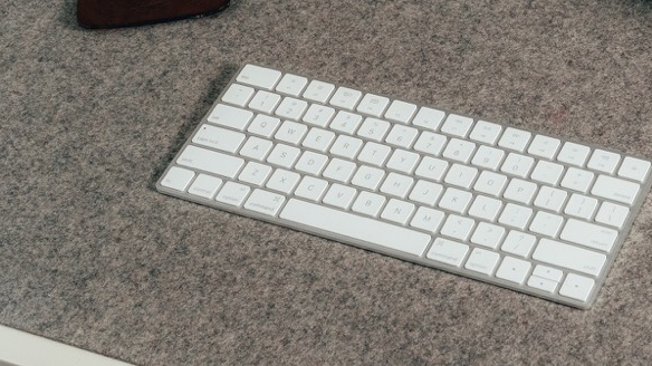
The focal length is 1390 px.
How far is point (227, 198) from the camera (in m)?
0.88
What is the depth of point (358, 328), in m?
0.83
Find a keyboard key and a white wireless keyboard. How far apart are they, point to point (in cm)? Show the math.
Keyboard key: pixel (355, 227), depth ≈ 86.2 cm
White wireless keyboard: pixel (414, 182), depth ≈ 87.1 cm
Offset across the image ≈ 4.5 cm
Depth offset = 87.1 − 86.2 = 0.9 cm
Distance = √(offset across the image² + depth offset²) = √(4.5² + 0.9²) = 4.6 cm
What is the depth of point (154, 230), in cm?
88.0
